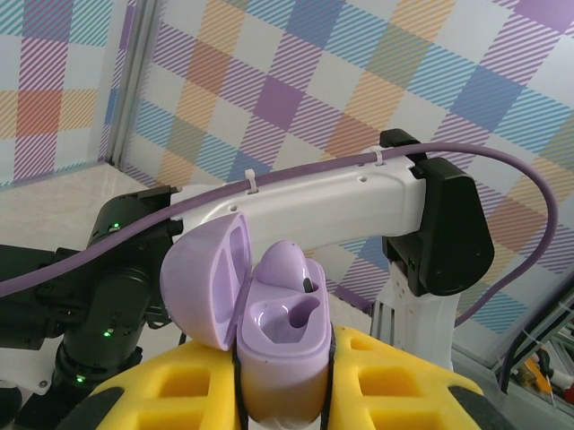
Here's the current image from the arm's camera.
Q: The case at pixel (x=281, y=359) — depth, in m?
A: around 0.06 m
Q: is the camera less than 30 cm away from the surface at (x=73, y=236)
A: no
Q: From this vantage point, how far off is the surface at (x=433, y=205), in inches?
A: around 10 in
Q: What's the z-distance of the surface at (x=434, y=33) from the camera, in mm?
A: around 620 mm
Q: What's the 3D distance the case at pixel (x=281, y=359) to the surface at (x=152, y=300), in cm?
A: around 20 cm
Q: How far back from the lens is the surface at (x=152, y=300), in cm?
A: around 24 cm
